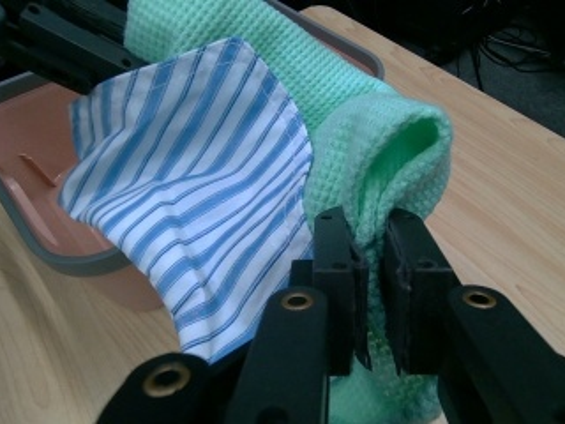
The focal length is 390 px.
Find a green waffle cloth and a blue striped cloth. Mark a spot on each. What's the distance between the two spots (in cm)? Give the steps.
Green waffle cloth: pixel (380, 133), depth ≈ 9.6 cm
Blue striped cloth: pixel (184, 182), depth ≈ 12.6 cm
Difference in the image plane ≈ 6.1 cm
Depth difference = 12.6 − 9.6 = 3.0 cm
Total distance = √(difference in the image plane² + depth difference²) = √(6.1² + 3.0²) = 6.8 cm
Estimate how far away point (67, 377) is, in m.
0.25
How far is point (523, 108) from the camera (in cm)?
146.3
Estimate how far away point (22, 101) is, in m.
0.29
